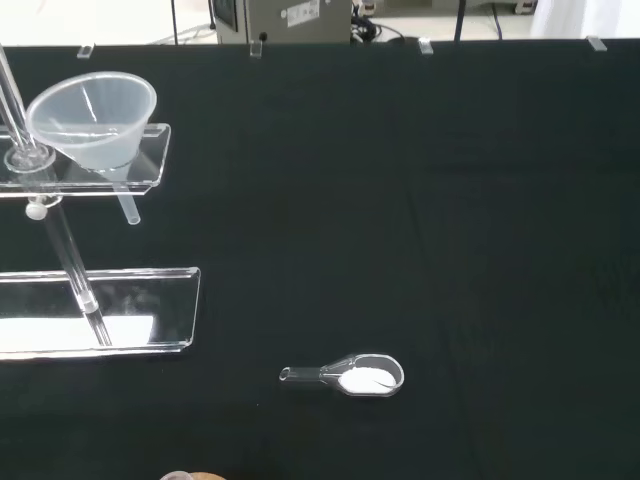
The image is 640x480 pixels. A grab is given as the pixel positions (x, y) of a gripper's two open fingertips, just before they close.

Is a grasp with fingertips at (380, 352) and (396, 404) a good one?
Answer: Yes

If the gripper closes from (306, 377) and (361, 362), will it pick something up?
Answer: No

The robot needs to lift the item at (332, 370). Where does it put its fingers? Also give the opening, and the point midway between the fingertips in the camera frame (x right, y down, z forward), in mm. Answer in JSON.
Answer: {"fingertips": [[314, 365], [409, 386]], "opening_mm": 85, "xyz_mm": [34, 119, 538]}

